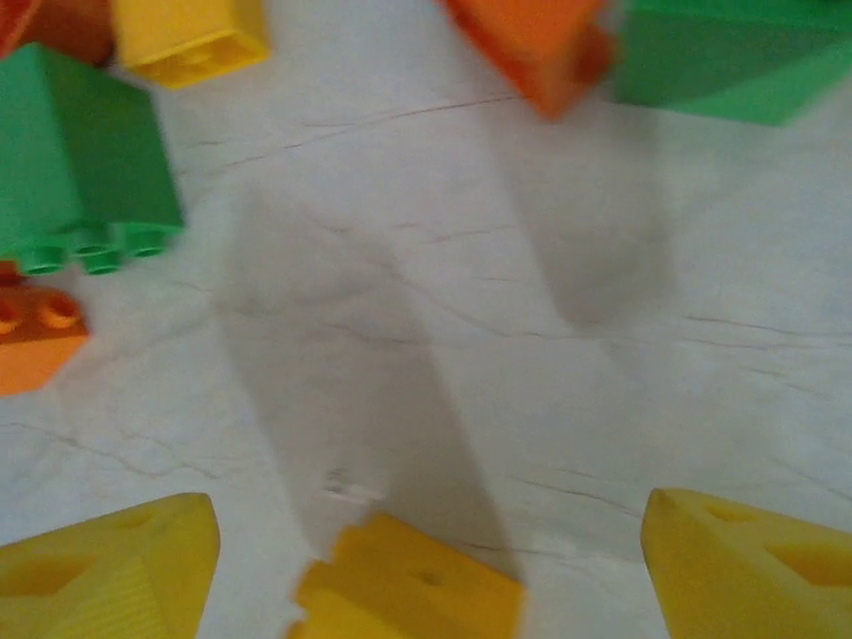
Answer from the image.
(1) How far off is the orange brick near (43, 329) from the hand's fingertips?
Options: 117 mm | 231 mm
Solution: 117 mm
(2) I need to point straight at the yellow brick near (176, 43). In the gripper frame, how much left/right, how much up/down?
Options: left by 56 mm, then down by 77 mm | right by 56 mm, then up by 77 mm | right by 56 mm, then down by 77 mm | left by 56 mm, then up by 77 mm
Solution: left by 56 mm, then up by 77 mm
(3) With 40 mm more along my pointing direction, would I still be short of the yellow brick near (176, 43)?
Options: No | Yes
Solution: Yes
